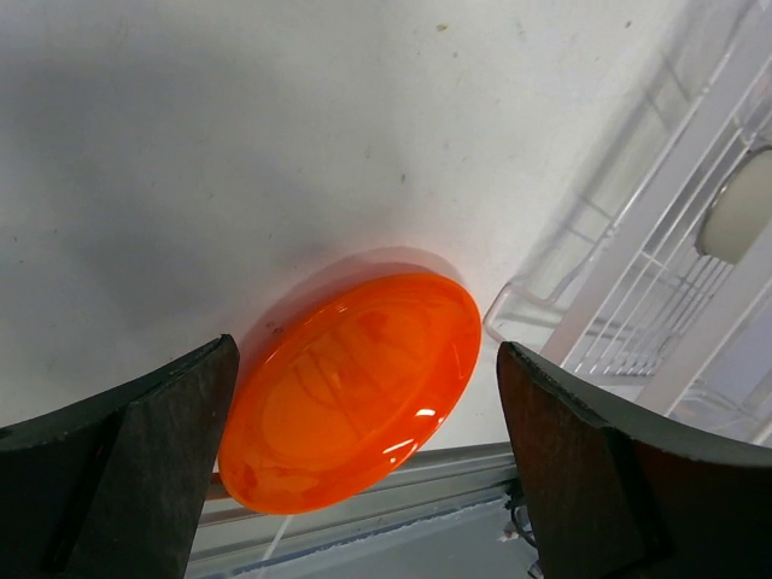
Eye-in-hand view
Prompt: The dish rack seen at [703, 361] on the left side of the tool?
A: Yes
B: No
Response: B

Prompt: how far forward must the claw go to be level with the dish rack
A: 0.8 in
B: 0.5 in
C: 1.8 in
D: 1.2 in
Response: D

